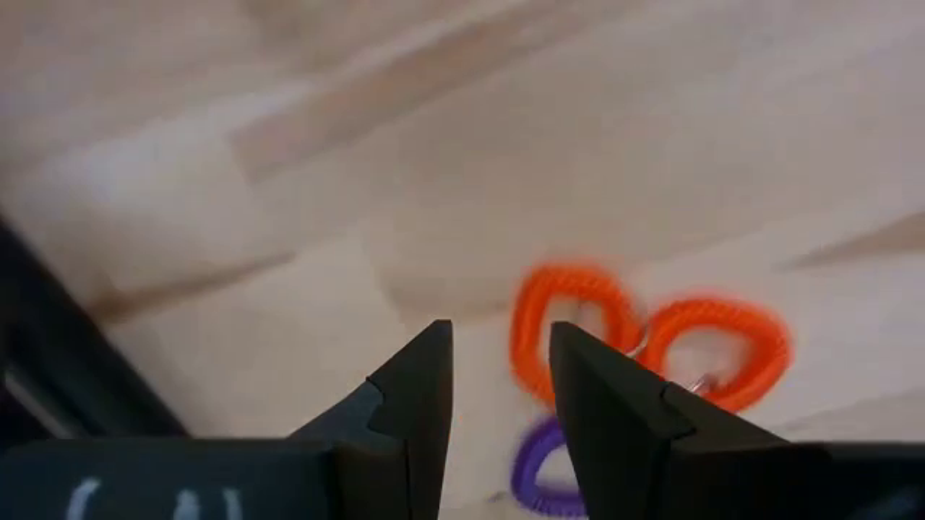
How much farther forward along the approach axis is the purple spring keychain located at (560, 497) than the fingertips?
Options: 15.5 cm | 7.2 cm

7.2 cm

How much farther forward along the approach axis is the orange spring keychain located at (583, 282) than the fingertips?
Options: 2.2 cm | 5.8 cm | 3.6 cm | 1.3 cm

5.8 cm

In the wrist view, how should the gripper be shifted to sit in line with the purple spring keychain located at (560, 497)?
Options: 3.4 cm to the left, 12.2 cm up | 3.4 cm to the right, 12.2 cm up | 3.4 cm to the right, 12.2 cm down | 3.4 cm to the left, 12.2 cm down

3.4 cm to the right, 12.2 cm down

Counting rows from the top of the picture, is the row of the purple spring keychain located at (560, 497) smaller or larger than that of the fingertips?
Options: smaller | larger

larger

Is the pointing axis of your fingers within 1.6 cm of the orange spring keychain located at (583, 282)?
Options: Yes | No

No

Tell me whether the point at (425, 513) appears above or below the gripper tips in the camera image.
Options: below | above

below

